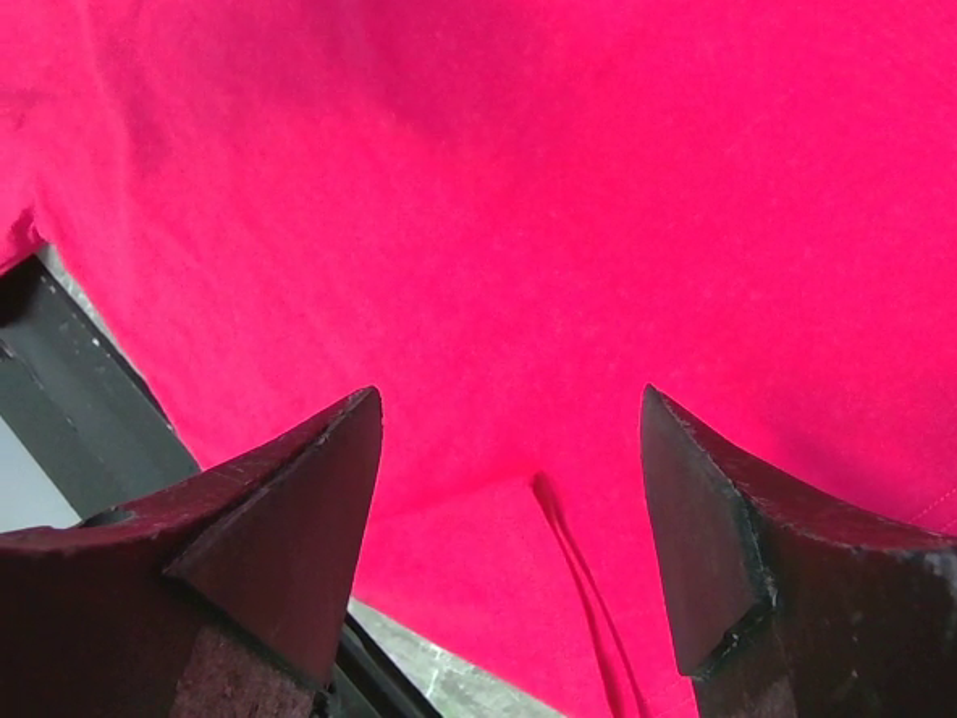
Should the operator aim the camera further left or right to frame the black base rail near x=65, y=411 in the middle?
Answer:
left
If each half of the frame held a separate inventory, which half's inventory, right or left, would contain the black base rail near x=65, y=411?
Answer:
left
